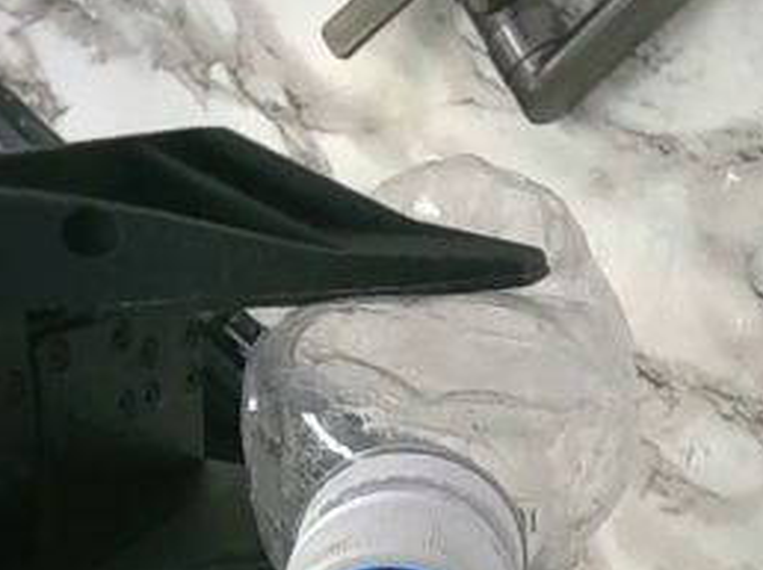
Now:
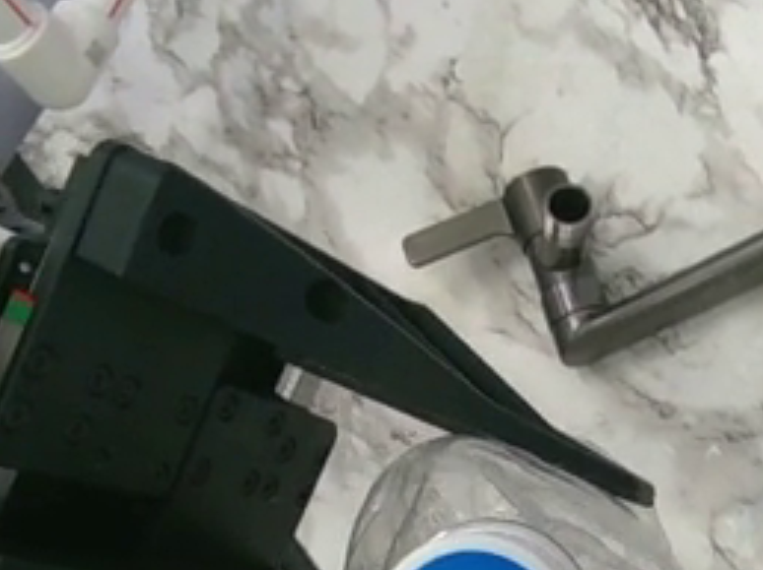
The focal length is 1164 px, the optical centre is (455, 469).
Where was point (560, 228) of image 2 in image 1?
out of view
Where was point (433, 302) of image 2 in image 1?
[389, 89]
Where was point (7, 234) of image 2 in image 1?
moved
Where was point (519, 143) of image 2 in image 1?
out of view
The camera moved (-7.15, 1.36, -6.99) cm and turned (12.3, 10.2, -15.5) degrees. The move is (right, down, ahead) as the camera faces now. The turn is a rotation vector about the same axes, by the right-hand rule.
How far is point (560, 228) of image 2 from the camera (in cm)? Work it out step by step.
In image 1: out of view, so can't triangulate
Depth ≈ 45.6 cm
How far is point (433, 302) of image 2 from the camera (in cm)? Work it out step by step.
In image 1: (389, 89)
Lens distortion: small
Corrected for the turn = (389, 89) rotated by (-12.3, -10.2, 15.5) degrees = (256, 313)
Shift in x = 256 - 433 = -177 px
Pixels from centre = 256 - 455 = -199 px
Depth = (focal length * move right - pixels from centre * move ahead) / shift = (1164 * (-7.15) - (-199) * (-6.99)) / (-177) = (-8322.6 - 1391.01) / (-177) = -9713.61 / (-177) = 54.9 cm
